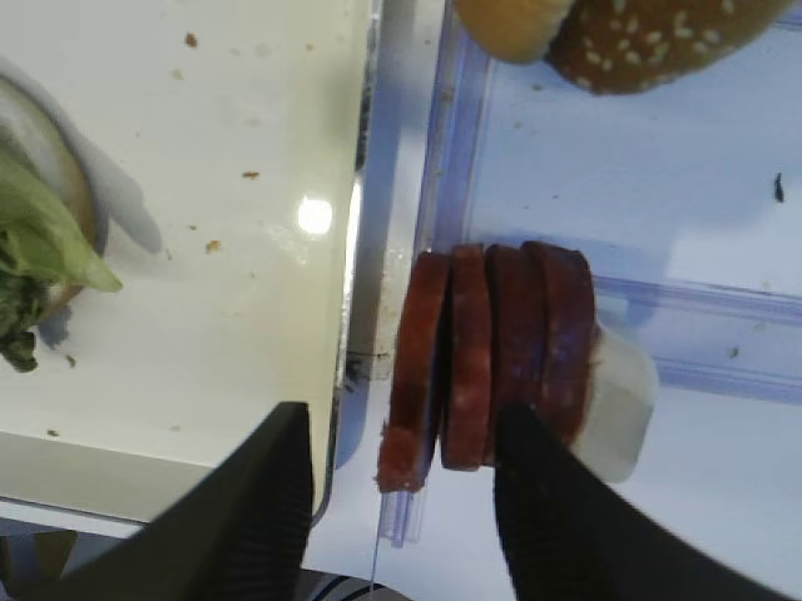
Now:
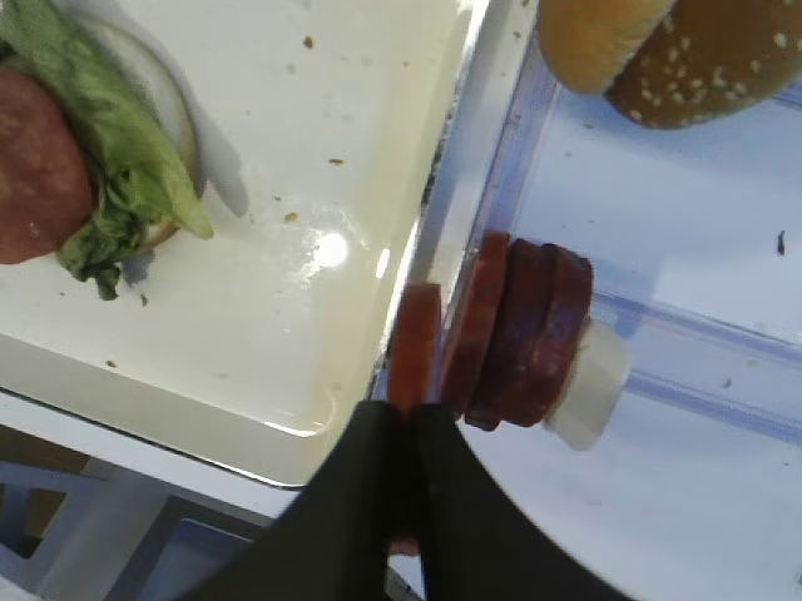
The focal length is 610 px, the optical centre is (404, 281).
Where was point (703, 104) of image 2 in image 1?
[666, 62]
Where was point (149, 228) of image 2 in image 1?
[50, 288]
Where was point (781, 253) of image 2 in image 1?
[780, 200]
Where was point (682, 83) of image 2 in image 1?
[635, 38]
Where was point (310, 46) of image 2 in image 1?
[193, 45]
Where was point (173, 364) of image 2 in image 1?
[120, 424]
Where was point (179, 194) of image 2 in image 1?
[69, 250]
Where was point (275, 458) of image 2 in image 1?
hidden
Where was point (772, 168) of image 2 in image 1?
[757, 104]
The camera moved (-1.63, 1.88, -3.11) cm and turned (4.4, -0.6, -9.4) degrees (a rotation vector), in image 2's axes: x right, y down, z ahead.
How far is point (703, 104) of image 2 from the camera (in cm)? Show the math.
Match in image 1: (666, 62)
Lens distortion: small
Without the rotation = (666, 62) rotated by (-4.4, 0.6, 9.4) degrees = (696, 157)
Parallax in y = 157 - 104 = 53 px
Pixels from centre = 157 - 281 = -124 px
Depth = (focal length × move down - pixels from centre × move ahead) / parallax = (610 × 1.88 - (-124) × (-3.11)) / 53 = (1146.8 - 385.64) / 53 = 761.16 / 53 = 14.4 cm
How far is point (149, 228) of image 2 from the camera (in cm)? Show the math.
Match in image 1: (50, 288)
Lens distortion: small
Without the rotation = (50, 288) rotated by (-4.4, 0.6, 9.4) degrees = (58, 277)
Parallax in x = 58 - 149 = -91 px
Pixels from centre = 58 - 404 = -346 px
Depth = (focal length × move right - pixels from centre × move ahead) / parallax = (610 × (-1.63) - (-346) × (-3.11)) / (-91) = (-994.3 - 1076.06) / (-91) = -2070.36 / (-91) = 22.8 cm
